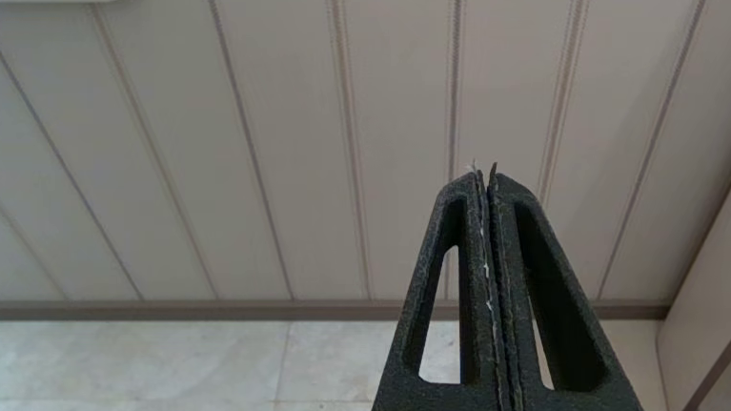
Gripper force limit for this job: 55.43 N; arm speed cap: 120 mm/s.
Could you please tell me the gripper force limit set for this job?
55.43 N
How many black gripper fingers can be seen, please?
There are two black gripper fingers.
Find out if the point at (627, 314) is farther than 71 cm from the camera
yes
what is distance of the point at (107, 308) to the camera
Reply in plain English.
The picture puts the point at (107, 308) at a depth of 101 cm.
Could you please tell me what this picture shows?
It shows a black gripper with its fingers closed in front of a pale wall with vertical stripes, above a light tiled surface.
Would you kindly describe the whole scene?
A pale wall with darker vertical lines fills most of the view, with a brown strip along its base and a light, tile-like surface below. Two black gripper fingers with open cut-outs rise from the bottom, right of centre, and their tips are together. A pale surface with a brown band stands at the right edge, and nothing is being held.
